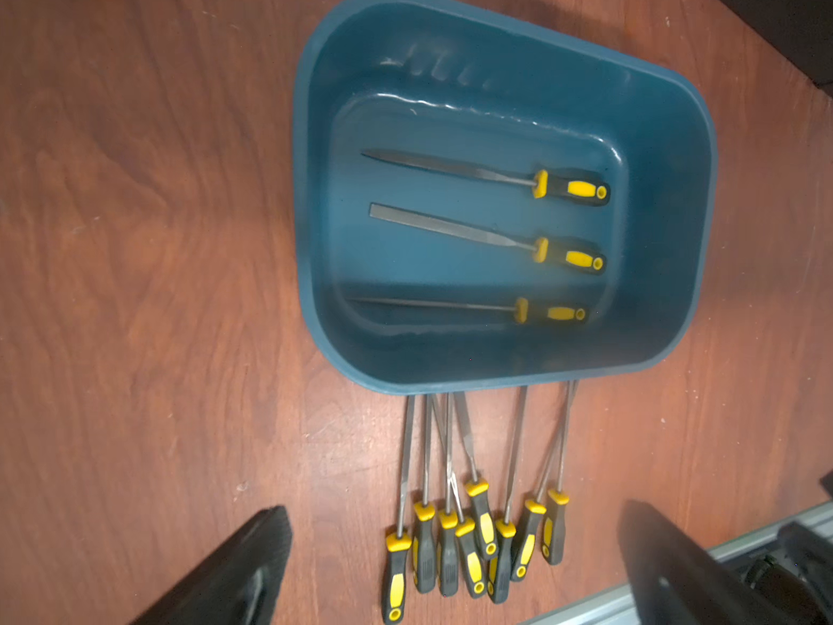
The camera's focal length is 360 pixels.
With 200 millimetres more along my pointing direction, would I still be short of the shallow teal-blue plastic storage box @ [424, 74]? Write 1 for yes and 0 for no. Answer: 0
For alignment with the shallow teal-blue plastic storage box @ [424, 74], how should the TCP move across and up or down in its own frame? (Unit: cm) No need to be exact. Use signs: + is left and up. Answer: [2, 11]
